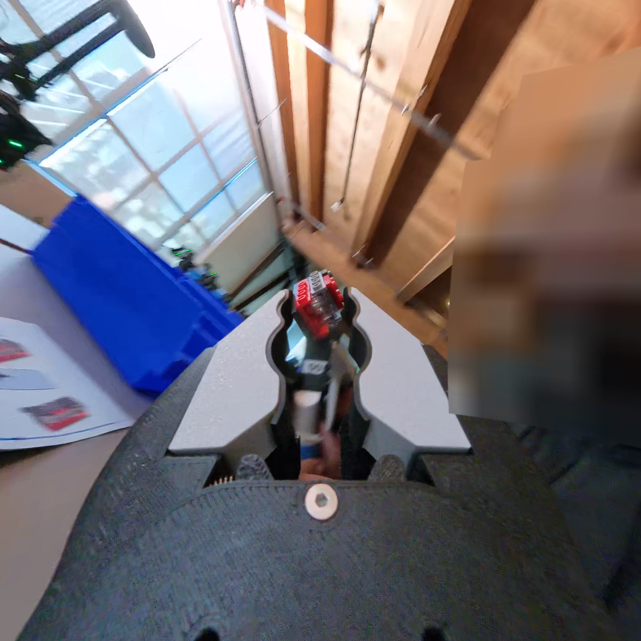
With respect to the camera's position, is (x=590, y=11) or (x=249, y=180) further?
(x=249, y=180)

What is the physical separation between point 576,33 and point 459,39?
0.71 metres

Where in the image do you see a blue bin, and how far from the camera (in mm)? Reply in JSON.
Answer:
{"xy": [121, 295], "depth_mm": 292}

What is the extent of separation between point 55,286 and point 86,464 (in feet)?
0.88

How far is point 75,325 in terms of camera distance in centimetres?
28.6

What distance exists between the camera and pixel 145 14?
2.03 m

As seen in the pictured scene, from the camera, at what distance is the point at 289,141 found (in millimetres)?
3909

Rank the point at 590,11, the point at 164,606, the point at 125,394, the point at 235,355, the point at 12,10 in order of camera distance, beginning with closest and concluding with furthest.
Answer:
the point at 164,606
the point at 235,355
the point at 125,394
the point at 590,11
the point at 12,10

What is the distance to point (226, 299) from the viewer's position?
2.91 metres

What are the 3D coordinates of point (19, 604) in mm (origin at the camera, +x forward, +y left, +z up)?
(95, 106, -100)

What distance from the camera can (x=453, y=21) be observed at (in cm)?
173.1

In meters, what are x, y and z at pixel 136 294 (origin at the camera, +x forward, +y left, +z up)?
(0.287, 0.197, 0.028)

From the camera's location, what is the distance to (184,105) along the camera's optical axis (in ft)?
8.93

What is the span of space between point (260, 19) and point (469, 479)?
3.77 meters

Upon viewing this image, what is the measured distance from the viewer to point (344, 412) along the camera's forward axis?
0.25m

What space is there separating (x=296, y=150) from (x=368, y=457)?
442.9 cm

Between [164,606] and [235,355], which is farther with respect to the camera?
[235,355]

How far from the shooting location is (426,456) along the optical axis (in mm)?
62
